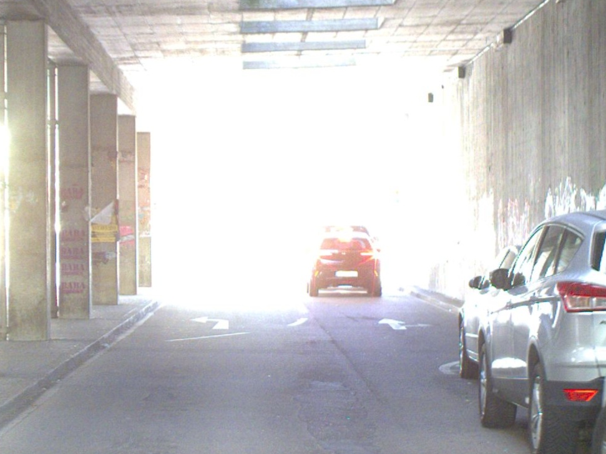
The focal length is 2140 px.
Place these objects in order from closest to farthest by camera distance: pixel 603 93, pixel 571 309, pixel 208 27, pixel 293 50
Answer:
1. pixel 571 309
2. pixel 603 93
3. pixel 208 27
4. pixel 293 50

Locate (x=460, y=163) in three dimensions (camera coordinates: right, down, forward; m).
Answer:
(3.76, -1.52, 51.26)

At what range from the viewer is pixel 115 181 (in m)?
41.5

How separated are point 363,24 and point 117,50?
4.18 metres

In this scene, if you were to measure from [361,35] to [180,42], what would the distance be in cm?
311

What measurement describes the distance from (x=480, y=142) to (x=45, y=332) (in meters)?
20.7

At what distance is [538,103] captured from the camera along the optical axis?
119ft

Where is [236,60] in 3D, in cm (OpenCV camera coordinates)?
(-128, -321, 4145)

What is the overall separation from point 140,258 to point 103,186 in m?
14.2

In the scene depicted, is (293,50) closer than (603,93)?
No

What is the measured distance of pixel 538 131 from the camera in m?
36.2

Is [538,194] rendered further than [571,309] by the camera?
Yes

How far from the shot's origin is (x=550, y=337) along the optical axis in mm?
14109

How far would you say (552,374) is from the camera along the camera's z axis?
1425 centimetres

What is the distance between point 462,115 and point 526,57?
13212mm

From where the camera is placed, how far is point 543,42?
117ft

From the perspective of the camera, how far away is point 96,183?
34422 millimetres

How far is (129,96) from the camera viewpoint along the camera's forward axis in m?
41.5

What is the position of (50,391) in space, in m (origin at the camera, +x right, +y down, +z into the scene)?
(-2.29, 1.49, 19.37)

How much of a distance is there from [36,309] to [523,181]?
520 inches

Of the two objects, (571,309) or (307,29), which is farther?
(307,29)

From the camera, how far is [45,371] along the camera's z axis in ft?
70.7

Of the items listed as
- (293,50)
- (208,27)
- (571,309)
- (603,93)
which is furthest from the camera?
(293,50)
